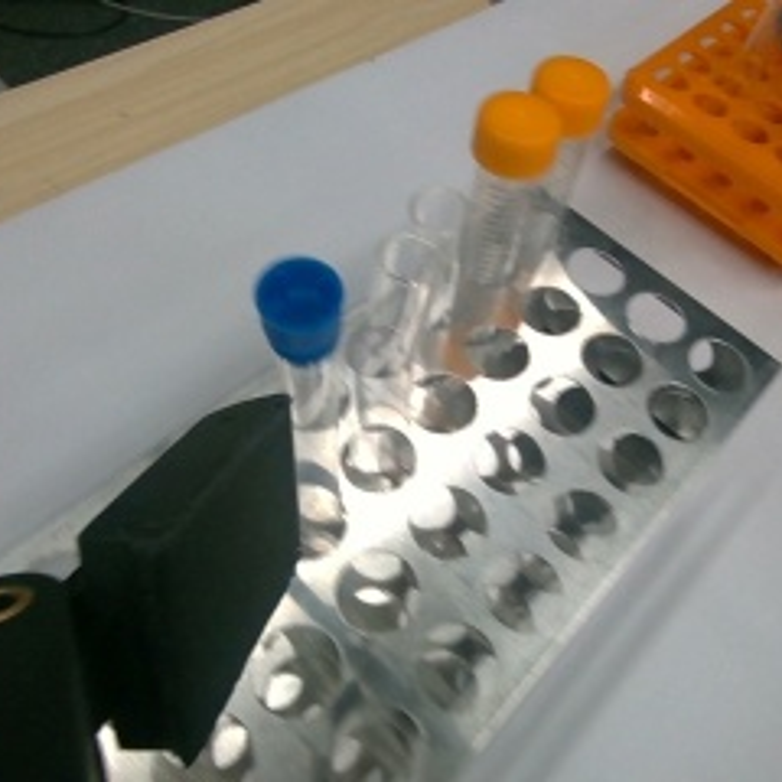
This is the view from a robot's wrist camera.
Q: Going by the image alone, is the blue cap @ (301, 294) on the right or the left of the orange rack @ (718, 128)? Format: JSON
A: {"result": "left"}
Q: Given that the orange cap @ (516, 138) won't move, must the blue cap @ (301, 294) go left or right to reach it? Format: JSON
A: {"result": "right"}
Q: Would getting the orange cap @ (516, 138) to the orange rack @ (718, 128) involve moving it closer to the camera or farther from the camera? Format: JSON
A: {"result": "farther"}
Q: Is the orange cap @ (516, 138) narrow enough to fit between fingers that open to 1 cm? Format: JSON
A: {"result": false}
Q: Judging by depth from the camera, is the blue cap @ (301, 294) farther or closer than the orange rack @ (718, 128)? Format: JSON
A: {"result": "closer"}
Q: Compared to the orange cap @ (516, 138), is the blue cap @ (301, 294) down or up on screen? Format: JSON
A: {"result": "down"}
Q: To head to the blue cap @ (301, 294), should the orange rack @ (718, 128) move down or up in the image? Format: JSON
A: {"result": "down"}
